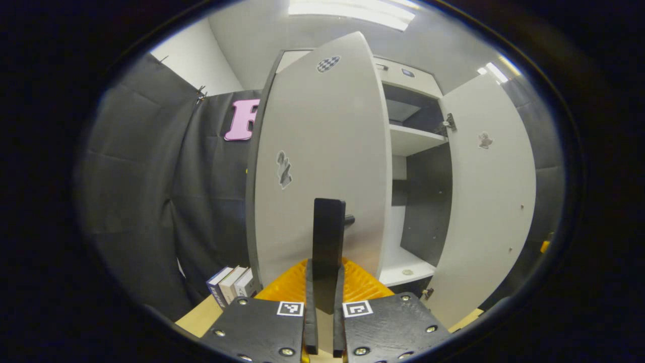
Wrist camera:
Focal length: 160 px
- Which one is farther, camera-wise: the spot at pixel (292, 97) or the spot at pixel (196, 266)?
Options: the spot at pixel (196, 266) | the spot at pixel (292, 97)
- the spot at pixel (196, 266)
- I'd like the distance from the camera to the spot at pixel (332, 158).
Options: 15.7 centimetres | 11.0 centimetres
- 15.7 centimetres
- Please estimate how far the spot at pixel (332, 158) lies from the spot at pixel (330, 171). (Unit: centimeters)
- 1.5 centimetres
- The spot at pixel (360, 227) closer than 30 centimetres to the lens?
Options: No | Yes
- Yes
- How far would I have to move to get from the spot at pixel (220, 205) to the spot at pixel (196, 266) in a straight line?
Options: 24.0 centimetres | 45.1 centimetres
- 45.1 centimetres
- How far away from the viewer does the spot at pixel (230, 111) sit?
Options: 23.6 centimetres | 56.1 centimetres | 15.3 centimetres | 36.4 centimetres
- 56.1 centimetres
